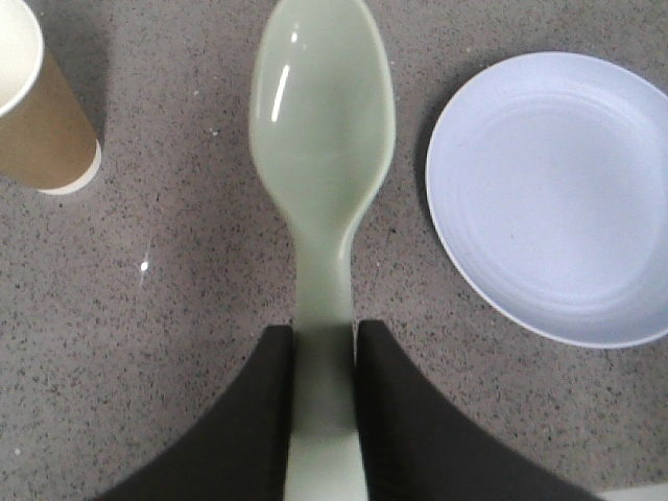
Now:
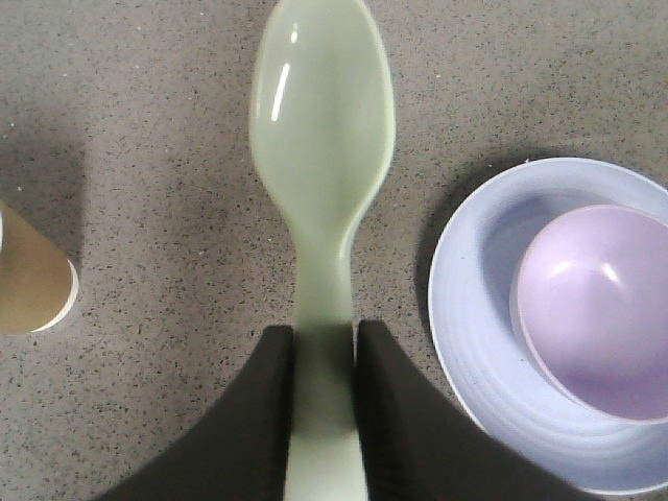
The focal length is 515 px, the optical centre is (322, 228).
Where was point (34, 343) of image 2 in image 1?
[60, 205]
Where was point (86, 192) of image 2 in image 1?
[109, 75]
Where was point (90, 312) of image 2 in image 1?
[112, 180]
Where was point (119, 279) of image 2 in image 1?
[139, 152]
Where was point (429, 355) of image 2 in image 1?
[424, 229]
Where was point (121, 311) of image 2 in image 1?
[141, 181]
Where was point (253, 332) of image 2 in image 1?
[262, 204]
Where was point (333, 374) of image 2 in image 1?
moved
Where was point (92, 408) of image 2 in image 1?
[113, 262]
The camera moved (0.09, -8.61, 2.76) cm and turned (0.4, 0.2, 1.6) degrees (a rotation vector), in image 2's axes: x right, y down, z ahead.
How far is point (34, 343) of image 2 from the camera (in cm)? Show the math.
Match in image 1: (60, 205)
Lens distortion: small
Corrected for the turn = (60, 205) rotated by (-0.4, -0.2, -1.6) degrees = (57, 216)
Shift in y = 216 - 343 = -127 px
Pixels from centre = 216 - 228 = -12 px
Depth = (focal length * move down - pixels from centre * move ahead) / shift = (515 * (-8.61) - (-12) * 2.76) / (-127) = (-4434.15 - (-33.12)) / (-127) = -4401.03 / (-127) = 34.7 cm
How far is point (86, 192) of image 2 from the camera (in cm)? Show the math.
Match in image 1: (109, 75)
Lens distortion: small
Corrected for the turn = (109, 75) rotated by (-0.4, -0.2, -1.6) degrees = (103, 85)
Shift in y = 85 - 192 = -107 px
Pixels from centre = 85 - 228 = -143 px
Depth = (focal length * move down - pixels from centre * move ahead) / shift = (515 * (-8.61) - (-143) * 2.76) / (-107) = (-4434.15 - (-394.68)) / (-107) = -4039.47 / (-107) = 37.8 cm
